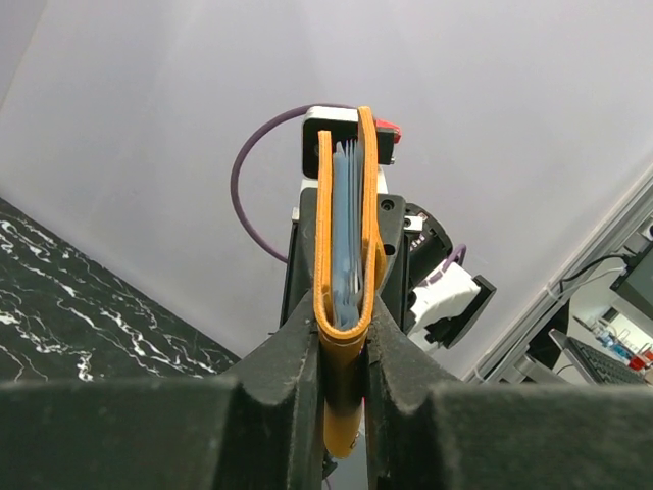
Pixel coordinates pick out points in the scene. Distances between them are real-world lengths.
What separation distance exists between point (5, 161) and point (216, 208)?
0.433 m

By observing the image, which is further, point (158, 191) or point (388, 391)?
point (158, 191)

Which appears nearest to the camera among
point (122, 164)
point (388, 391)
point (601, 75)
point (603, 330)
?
point (388, 391)

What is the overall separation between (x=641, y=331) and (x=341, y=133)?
3.829 meters

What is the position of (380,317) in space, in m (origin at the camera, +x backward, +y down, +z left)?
(-0.117, 0.019, -0.014)

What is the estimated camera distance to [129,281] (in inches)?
34.70

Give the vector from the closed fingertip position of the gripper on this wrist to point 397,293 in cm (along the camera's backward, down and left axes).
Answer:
(-9.3, 0.8, -3.3)

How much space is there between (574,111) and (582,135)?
4.1 cm

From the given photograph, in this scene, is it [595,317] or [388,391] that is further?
[595,317]

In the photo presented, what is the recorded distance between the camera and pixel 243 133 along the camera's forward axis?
80.5 cm

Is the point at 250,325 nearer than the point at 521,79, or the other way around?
the point at 521,79

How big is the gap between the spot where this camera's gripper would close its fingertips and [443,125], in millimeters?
669

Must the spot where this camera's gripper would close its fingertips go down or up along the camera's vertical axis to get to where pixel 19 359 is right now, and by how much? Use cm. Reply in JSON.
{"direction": "down", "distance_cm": 13.3}

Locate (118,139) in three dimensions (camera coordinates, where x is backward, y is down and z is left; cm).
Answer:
(-84.2, -19.7, 38.6)

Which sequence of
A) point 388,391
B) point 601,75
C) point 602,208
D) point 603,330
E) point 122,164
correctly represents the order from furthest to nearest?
1. point 603,330
2. point 122,164
3. point 602,208
4. point 601,75
5. point 388,391

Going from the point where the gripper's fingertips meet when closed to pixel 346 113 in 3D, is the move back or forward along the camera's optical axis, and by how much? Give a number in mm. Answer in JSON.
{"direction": "forward", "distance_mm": 127}

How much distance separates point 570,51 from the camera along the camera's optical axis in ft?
2.272

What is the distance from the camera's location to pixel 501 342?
803 millimetres

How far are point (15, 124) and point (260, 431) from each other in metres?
1.040

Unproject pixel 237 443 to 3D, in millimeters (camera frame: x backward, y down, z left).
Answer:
(-42, 19, 8)

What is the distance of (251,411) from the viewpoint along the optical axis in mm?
43

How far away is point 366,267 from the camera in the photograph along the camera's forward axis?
10.9 centimetres

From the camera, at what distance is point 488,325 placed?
32.04 inches

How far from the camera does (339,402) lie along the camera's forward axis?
11.3cm

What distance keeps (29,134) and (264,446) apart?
3.346 feet

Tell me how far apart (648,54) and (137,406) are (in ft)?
2.933

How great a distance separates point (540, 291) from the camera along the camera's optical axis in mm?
785
